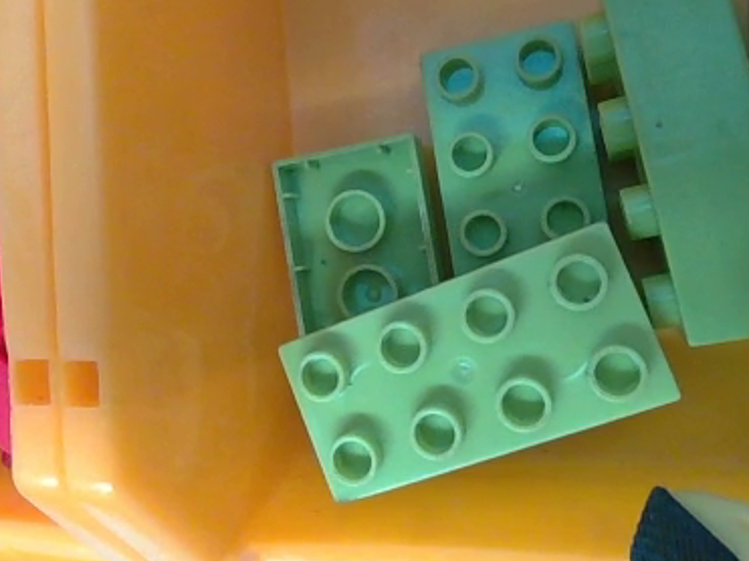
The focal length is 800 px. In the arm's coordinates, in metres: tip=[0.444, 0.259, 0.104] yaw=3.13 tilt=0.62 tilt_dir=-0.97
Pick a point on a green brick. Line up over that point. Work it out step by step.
Green brick: pixel (354, 202)
Where the gripper would land: (408, 442)
Error right in the picture ≈ -0.018 m
Error up in the picture ≈ 0.045 m
Picture right, in the arm's axes = (cos(yaw), sin(yaw)) = (cos(3.13), sin(3.13)) = (-1.000, 0.012)
Picture up, in the arm's axes = (-sin(yaw), cos(yaw)) = (-0.012, -1.000)
Move = error right × picture right + error up × picture up = -0.018 × (-1.000, 0.012) + 0.045 × (-0.012, -1.000) = (0.017, -0.045) m
Target = tip + move = (0.444, 0.259) + (0.017, -0.045) = (0.461, 0.214) m
Length of the move = √(0.017² + (-0.045)²) = 0.048 m
Lined up before moving (within 0.02 m)? 0.048 ≥ 0.02, so no
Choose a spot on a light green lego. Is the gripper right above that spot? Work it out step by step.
Light green lego: pixel (531, 350)
Where the gripper would land: (408, 442)
Error right in the picture ≈ 0.021 m
Error up in the picture ≈ 0.016 m
Picture right, in the arm's axes = (cos(yaw), sin(yaw)) = (cos(3.13), sin(3.13)) = (-1.000, 0.012)
Picture up, in the arm's axes = (-sin(yaw), cos(yaw)) = (-0.012, -1.000)
Move = error right × picture right + error up × picture up = 0.021 × (-1.000, 0.012) + 0.016 × (-0.012, -1.000) = (-0.021, -0.016) m
Target = tip + move = (0.444, 0.259) + (-0.021, -0.016) = (0.423, 0.243) m
Length of the move = √((-0.021)² + (-0.016)²) = 0.026 m
Lined up (within 0.02 m)? 0.026 ≥ 0.02, so no
